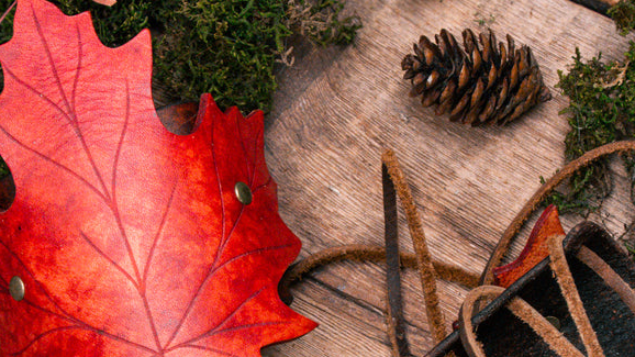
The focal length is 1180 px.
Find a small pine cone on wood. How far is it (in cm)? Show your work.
Pixel: (475, 76)
Opposite edges: (402, 64), (549, 93)
Size in the image = √((549 - 402)² + (93 - 64)²) = 150 px
True size ≈ 5.3 cm
Distance from the camera = focal length × true size / size in the image = 1180 × 5.3 / 150 = 41.7 cm
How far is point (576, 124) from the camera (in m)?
0.427
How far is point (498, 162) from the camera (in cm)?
43.5
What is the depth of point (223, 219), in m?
0.381
